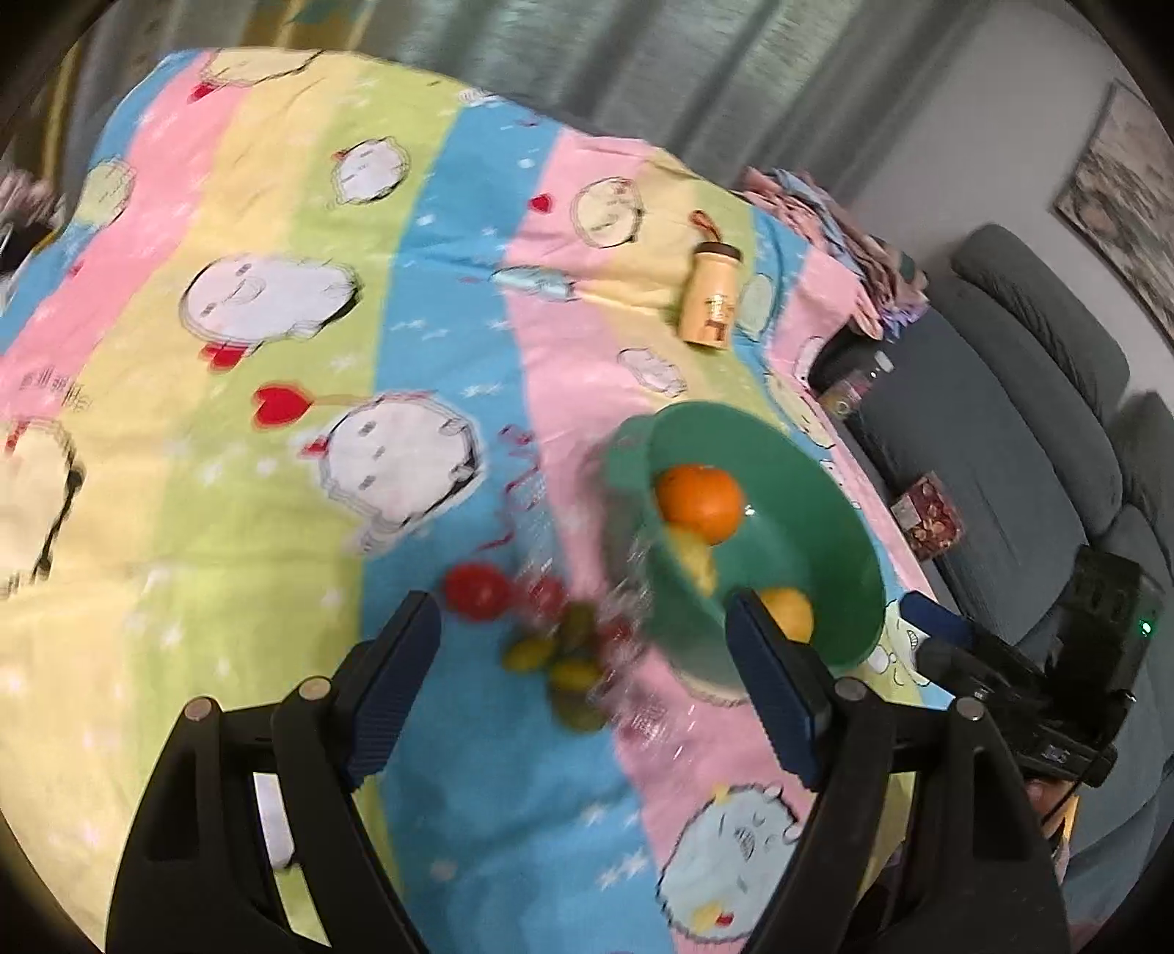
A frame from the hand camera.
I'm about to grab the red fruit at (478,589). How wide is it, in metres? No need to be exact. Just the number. 0.04
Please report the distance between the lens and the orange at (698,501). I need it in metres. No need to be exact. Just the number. 0.29
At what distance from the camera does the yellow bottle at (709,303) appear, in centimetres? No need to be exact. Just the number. 52
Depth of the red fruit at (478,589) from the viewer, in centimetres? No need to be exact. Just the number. 21
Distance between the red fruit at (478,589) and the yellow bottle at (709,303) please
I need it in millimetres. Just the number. 465
